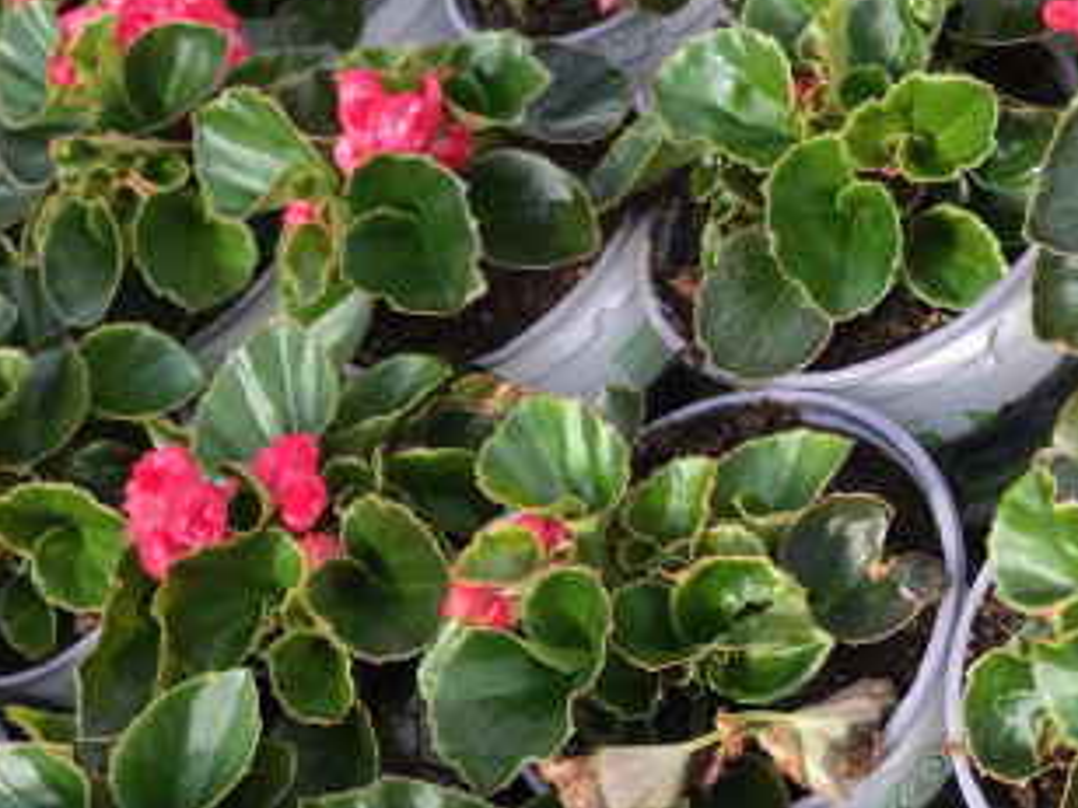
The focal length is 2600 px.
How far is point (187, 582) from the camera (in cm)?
75.5
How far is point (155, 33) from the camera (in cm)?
85.5
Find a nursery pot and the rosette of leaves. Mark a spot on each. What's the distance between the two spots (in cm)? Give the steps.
Nursery pot: pixel (911, 711), depth ≈ 70.3 cm
Rosette of leaves: pixel (673, 627), depth ≈ 70.5 cm
Difference across the image ≈ 6.8 cm
Depth difference = 70.5 − 70.3 = 0.2 cm
Distance = √(difference across the image² + depth difference²) = √(6.8² + 0.2²) = 6.8 cm
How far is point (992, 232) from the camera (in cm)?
74.1
